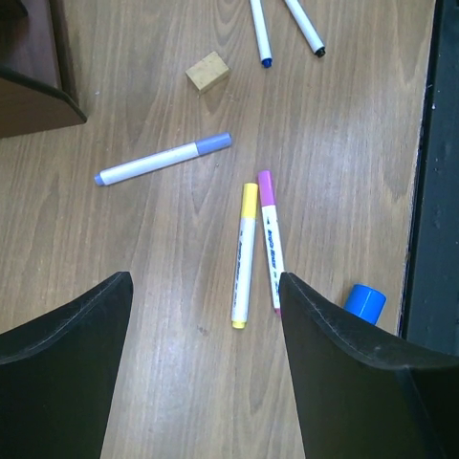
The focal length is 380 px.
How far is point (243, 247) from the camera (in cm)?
31.6
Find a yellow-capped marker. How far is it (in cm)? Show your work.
Pixel: (251, 188)
Opposite edges: (238, 328), (252, 183)
Apparent span = sqrt((252 - 238)**2 + (328 - 183)**2) = 146 px
Physical span ~ 12.3 cm
Depth = focal length * physical span / apparent span = 380 * 12.3 / 146 = 32.0 cm
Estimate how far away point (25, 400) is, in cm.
6.9
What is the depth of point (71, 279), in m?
0.33
